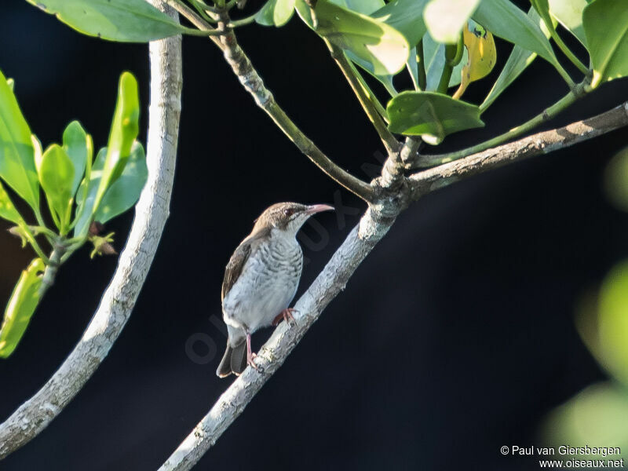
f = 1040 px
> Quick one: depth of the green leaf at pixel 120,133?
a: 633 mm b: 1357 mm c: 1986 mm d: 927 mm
a
